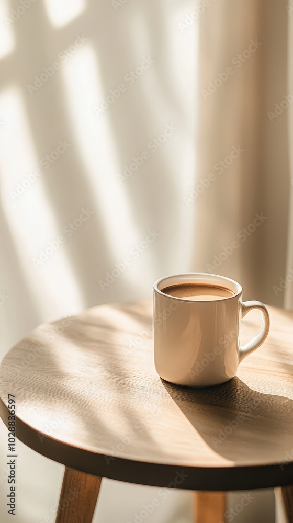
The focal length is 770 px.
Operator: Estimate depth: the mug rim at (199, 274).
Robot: Looks like 30.2 in.
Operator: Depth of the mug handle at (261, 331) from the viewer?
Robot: Roughly 28.8 in from the viewpoint.
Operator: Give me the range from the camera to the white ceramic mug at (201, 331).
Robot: I'd estimate 27.2 in.
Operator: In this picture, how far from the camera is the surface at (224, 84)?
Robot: That's 42.2 in.
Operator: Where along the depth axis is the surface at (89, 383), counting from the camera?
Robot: The surface at (89, 383) sits about 28.3 in away.
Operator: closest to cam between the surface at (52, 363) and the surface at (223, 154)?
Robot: That's the surface at (52, 363).
